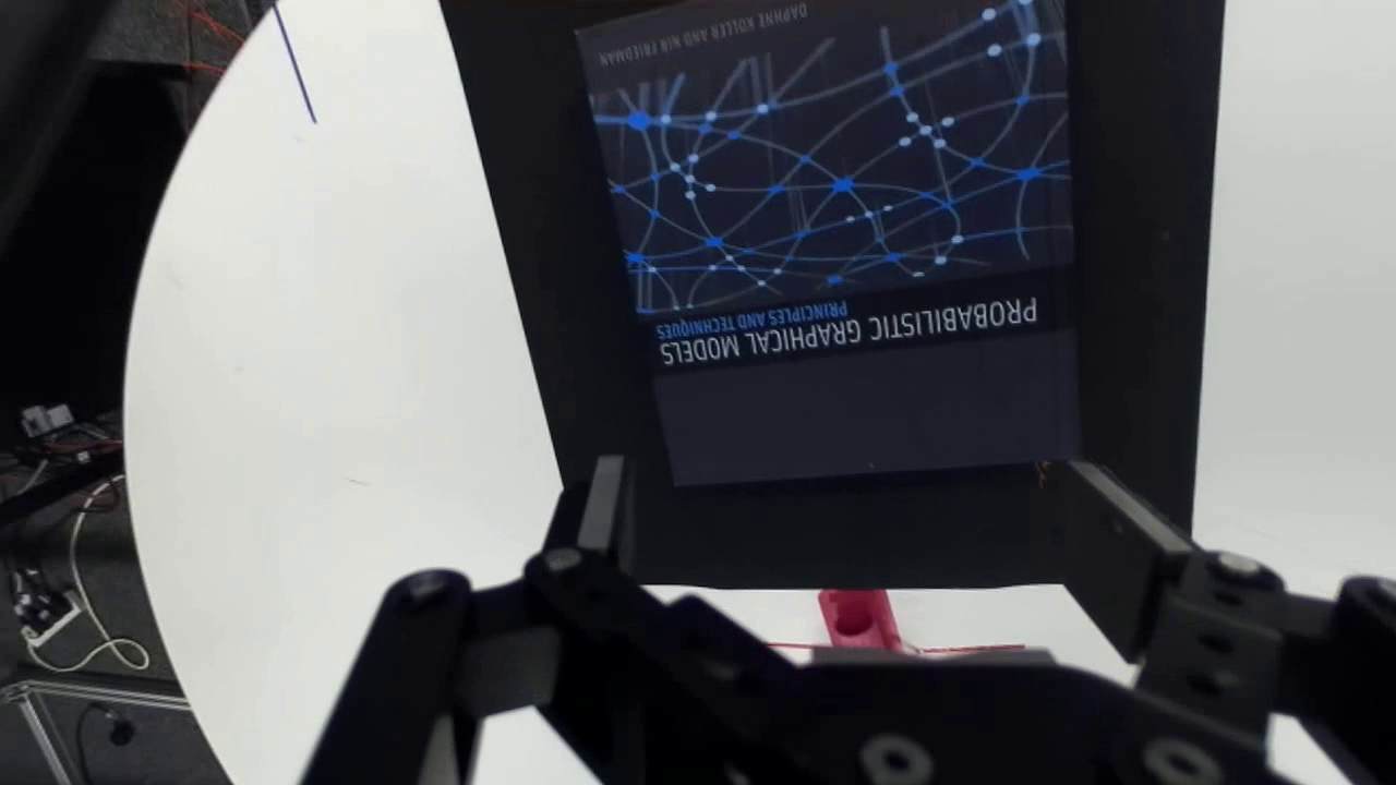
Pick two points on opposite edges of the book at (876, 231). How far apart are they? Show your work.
Actual size ≈ 21.1 cm
Edge pixels: (623, 246), (1070, 221)
Size in the image = √((1070 - 623)² + (246 - 221)²) = 448 px
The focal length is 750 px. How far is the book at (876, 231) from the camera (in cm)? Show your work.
Depth = focal length × actual size / size in the image = 750 × 21.1 / 448 = 35.3 cm
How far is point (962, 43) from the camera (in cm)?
32.0
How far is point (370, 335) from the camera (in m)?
0.498
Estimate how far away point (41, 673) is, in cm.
201.7
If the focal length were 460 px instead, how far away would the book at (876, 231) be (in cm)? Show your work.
Depth = focal length × actual size / size in the image = 460 × 21.1 / 448 = 21.7 cm
